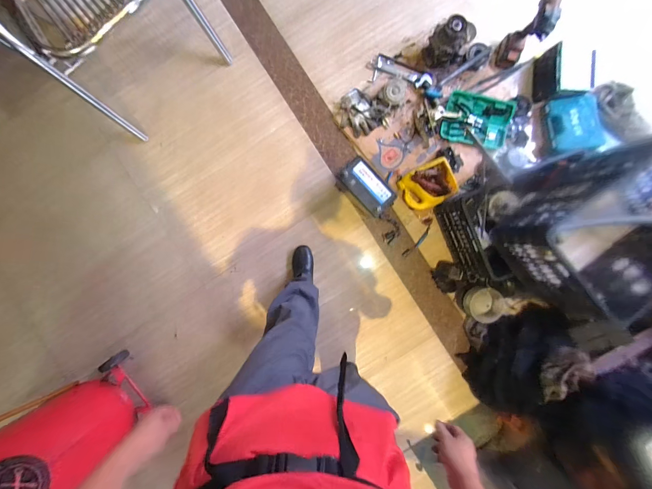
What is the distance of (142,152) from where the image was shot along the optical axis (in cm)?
132.3

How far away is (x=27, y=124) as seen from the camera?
4.608ft

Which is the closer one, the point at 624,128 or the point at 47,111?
the point at 624,128

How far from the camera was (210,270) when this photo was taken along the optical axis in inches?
52.54

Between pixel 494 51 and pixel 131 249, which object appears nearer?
pixel 494 51

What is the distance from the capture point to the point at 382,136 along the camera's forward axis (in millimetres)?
1268

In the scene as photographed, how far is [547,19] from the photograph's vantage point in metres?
0.956

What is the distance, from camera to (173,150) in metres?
1.319

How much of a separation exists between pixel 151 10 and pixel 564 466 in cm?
301.0

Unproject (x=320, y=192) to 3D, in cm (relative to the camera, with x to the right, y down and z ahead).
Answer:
(-2.4, -24.8, 130.3)

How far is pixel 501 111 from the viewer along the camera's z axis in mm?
1207

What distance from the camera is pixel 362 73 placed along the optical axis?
1.268 m

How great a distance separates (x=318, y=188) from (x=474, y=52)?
89.6 cm

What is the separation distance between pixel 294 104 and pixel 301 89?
0.076m

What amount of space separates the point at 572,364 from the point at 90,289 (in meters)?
2.223

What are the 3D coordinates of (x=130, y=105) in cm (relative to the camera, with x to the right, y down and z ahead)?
(-93.6, -66.3, 131.2)

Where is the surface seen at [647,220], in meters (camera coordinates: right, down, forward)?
(0.995, -0.075, 0.848)

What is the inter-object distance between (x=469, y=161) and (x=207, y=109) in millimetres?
1267

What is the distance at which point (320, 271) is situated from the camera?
4.438 feet

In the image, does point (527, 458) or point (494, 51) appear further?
point (527, 458)

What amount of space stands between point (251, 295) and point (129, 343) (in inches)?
26.15
